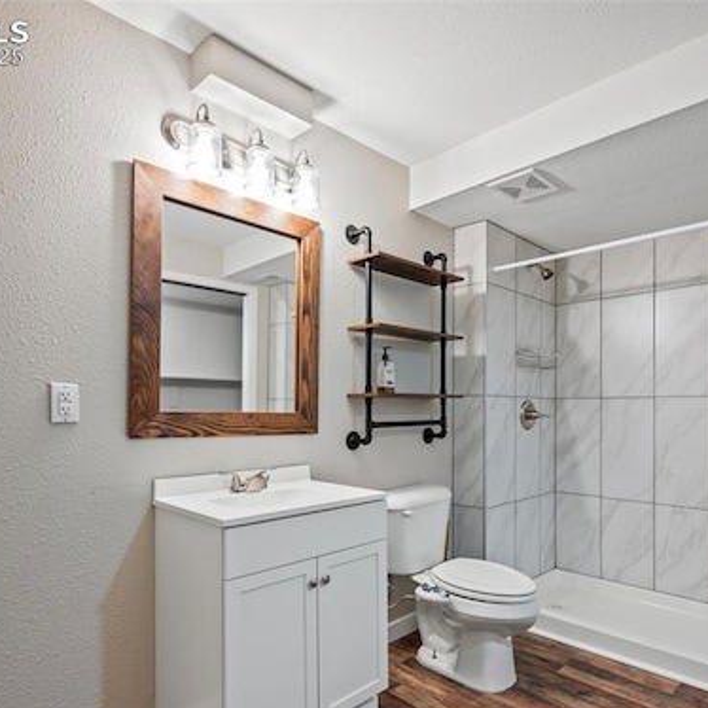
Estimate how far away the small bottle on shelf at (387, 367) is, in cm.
234.8
